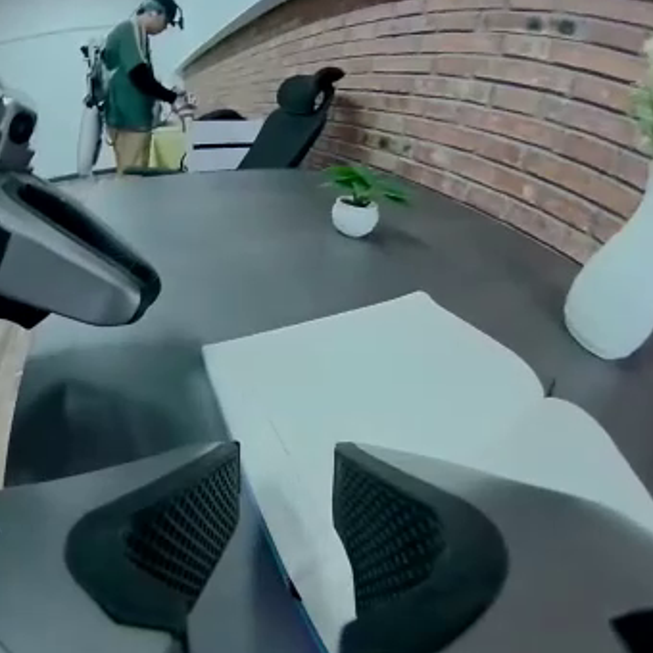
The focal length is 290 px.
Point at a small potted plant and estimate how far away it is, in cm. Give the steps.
Position in the image: (354, 214)
Endpoints: (367, 171), (367, 233)
Size in pixels = 233 - 171 = 62 px
Physical size ≈ 8.0 cm
Distance = focal length × physical size / size in pixels = 290 × 8.0 / 62 = 37.4 cm
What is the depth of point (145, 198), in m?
0.48
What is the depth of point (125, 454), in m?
0.14
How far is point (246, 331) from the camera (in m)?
0.23
